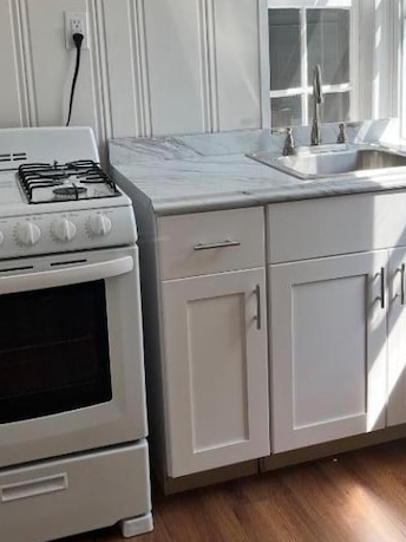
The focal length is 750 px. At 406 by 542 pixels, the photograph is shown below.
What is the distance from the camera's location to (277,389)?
2211mm

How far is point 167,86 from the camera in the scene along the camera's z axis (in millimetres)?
2528

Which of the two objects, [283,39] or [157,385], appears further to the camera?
[283,39]

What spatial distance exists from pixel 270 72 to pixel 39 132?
90 cm

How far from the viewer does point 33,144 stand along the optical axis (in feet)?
7.71

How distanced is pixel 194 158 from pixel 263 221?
0.59 meters

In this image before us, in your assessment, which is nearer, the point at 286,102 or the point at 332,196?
the point at 332,196

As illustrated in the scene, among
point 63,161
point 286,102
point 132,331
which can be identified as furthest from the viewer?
point 286,102

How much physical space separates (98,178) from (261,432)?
2.84ft

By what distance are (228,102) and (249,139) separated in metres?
0.15

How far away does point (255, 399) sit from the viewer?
2193mm

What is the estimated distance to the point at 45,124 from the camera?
2.45m

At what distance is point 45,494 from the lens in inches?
79.6

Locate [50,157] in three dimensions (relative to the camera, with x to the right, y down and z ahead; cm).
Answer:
(-47, -35, 236)

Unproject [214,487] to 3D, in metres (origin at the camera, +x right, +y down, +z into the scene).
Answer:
(0.04, 0.64, 2.32)

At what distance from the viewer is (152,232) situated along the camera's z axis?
6.58 feet

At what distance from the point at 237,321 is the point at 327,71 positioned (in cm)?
125

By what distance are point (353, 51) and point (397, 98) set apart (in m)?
0.26

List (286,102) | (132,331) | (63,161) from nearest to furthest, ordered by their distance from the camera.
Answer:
(132,331) → (63,161) → (286,102)

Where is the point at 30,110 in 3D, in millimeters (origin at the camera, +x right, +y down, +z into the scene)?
(-552, -515, 2422)

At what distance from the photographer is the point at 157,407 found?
2.22 metres

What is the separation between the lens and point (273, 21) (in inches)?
107

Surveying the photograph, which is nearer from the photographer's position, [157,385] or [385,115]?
[157,385]
